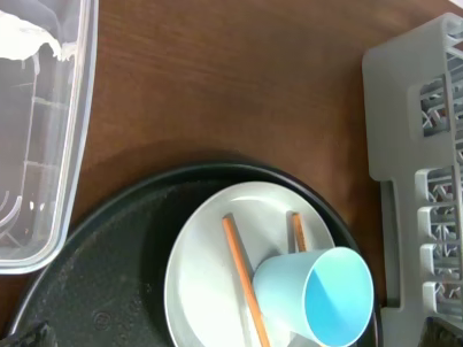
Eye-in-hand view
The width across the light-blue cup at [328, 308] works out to 3.8 in.
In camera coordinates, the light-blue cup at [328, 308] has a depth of 12.6 in.
